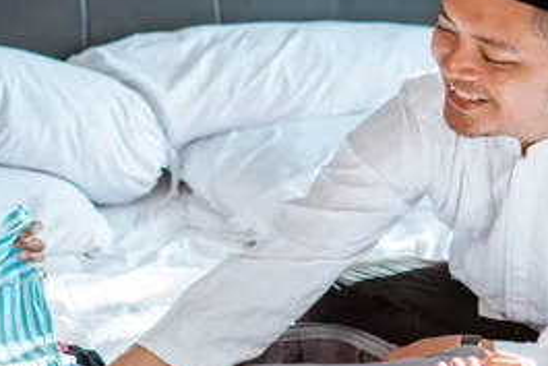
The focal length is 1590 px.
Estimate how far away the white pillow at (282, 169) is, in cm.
283.2
